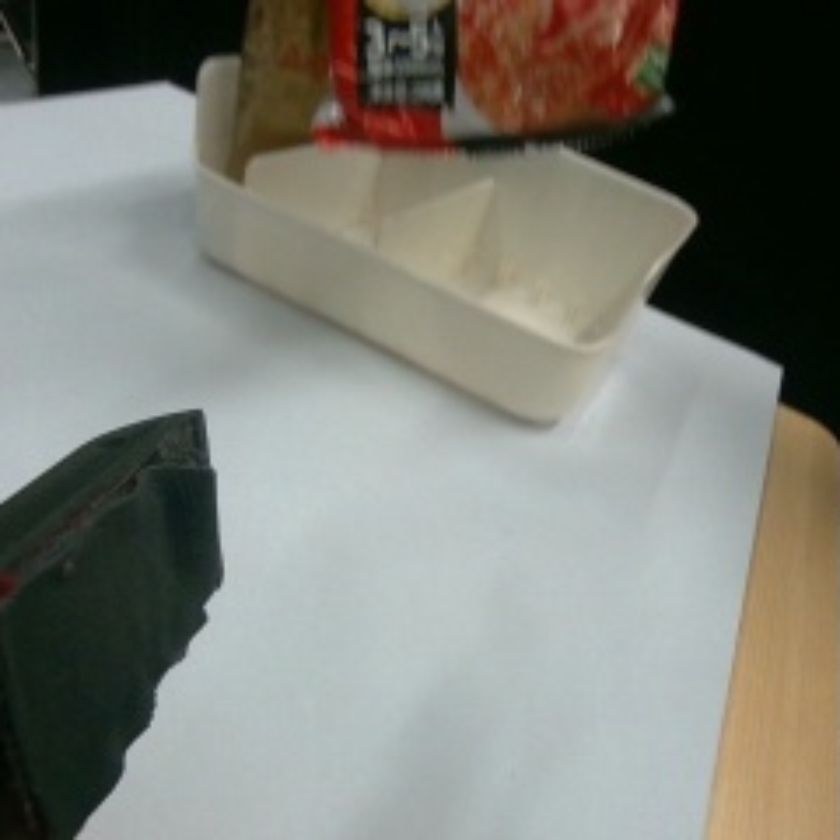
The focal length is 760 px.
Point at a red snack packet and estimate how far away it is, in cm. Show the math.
Pixel: (463, 75)
Edges: (330, 75), (663, 75)
Apparent size = 663 - 330 = 333 px
True size ~ 12.6 cm
Depth = focal length * true size / apparent size = 760 * 12.6 / 333 = 28.8 cm
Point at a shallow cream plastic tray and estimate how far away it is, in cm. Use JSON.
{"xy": [484, 260], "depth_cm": 46.7}
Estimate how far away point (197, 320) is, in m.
0.349
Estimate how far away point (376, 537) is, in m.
0.278
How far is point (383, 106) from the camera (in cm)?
27.8
